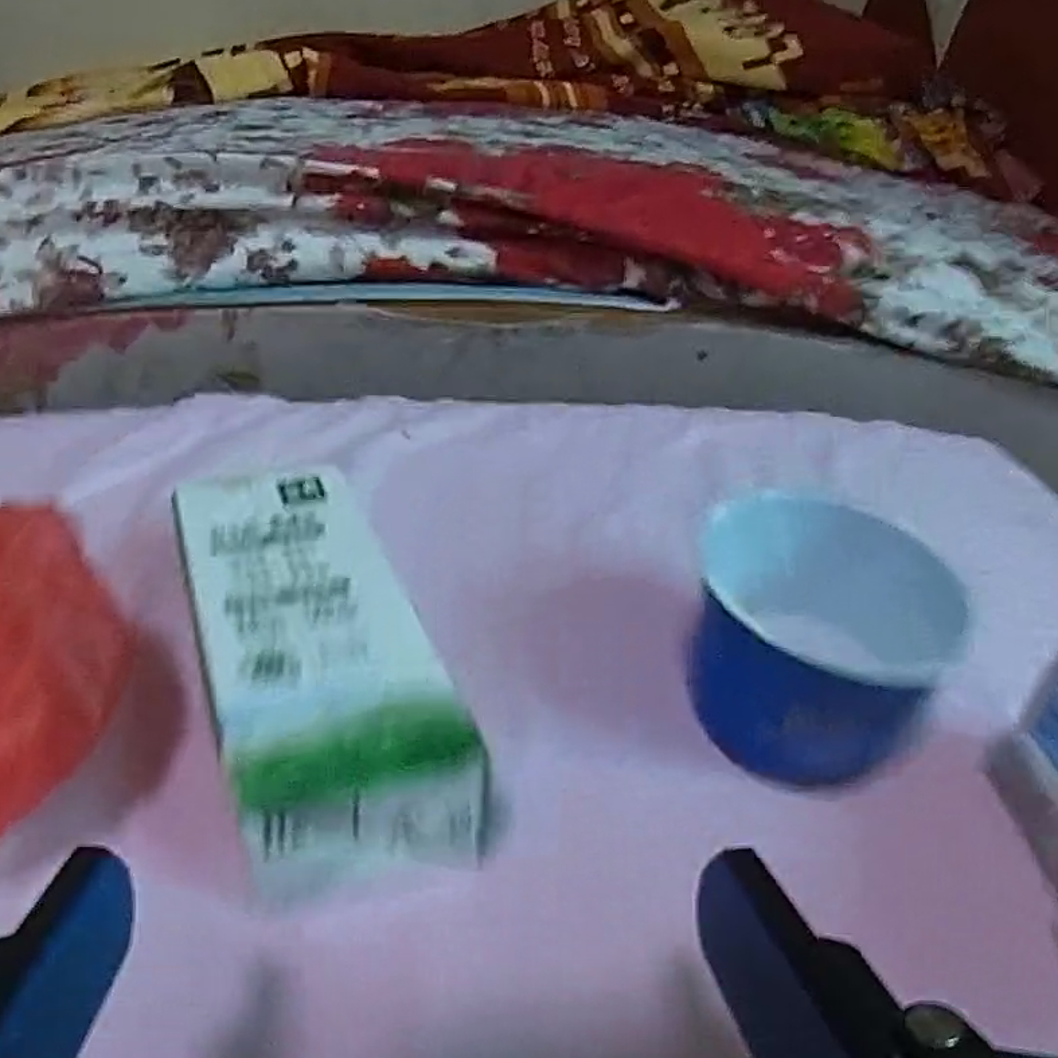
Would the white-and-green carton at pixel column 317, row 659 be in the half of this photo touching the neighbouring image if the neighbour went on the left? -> yes
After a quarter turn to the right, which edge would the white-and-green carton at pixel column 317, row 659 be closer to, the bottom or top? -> top
